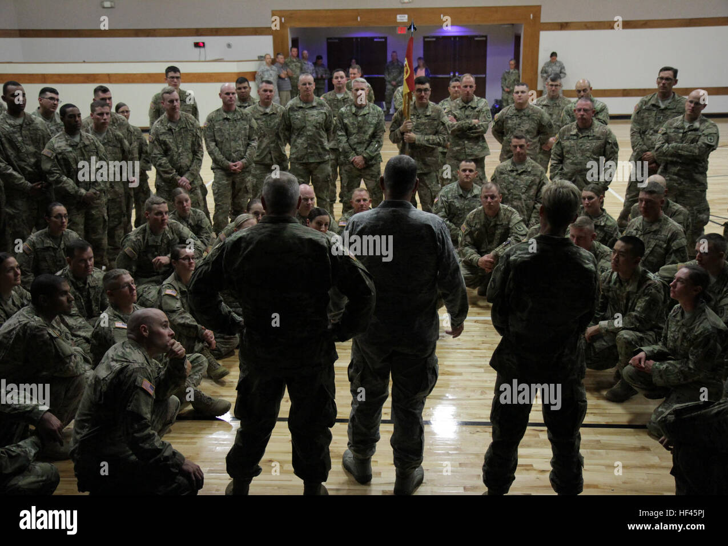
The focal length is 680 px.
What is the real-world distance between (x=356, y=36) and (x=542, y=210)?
1718 cm

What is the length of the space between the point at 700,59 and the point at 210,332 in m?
16.6

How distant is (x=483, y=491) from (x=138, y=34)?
653 inches

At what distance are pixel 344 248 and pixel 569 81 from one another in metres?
16.0

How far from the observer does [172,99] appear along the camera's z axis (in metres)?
7.31

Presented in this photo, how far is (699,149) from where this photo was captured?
22.4 feet

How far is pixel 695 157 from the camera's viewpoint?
6.92m

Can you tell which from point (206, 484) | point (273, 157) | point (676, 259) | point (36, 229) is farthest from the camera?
point (273, 157)

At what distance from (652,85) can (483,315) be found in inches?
536

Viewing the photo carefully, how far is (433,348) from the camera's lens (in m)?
3.37

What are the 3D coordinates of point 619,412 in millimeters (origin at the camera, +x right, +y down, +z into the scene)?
(1671, 914, 4485)

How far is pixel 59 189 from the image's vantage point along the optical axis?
660 centimetres

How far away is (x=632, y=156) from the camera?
7939mm

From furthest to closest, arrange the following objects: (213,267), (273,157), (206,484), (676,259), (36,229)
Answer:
(273,157) > (36,229) > (676,259) > (206,484) > (213,267)

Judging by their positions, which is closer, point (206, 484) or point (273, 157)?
point (206, 484)

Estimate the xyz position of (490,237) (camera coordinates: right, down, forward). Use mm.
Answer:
(1182, -333, 6386)

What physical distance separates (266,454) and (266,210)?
5.45ft

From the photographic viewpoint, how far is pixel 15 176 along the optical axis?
6650 mm

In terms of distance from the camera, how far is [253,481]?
3768 mm

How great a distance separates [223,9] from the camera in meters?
17.0

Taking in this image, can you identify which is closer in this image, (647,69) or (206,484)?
(206,484)

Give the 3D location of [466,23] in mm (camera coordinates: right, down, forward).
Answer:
(2525, -6126, 16820)

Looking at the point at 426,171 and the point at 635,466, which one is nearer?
the point at 635,466
